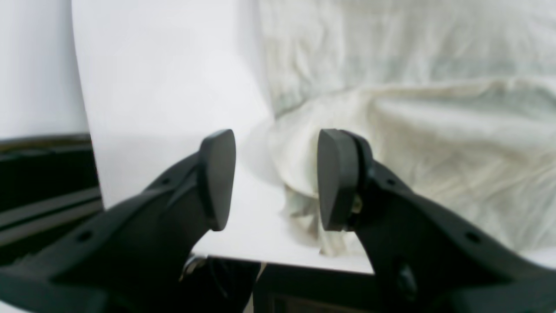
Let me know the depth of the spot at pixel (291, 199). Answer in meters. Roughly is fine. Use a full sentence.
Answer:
The camera is separated from the spot at pixel (291, 199) by 0.21 meters.
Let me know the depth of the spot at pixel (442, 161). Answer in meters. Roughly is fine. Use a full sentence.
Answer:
The camera is separated from the spot at pixel (442, 161) by 0.16 meters.
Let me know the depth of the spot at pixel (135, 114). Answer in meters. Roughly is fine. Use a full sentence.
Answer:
The camera is separated from the spot at pixel (135, 114) by 0.26 meters.
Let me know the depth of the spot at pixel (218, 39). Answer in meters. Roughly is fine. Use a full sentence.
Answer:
The camera is separated from the spot at pixel (218, 39) by 0.22 meters.
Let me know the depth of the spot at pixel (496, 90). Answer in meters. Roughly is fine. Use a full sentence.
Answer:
The camera is separated from the spot at pixel (496, 90) by 0.15 meters.
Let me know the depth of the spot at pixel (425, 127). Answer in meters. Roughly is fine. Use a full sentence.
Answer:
The camera is separated from the spot at pixel (425, 127) by 0.17 meters.
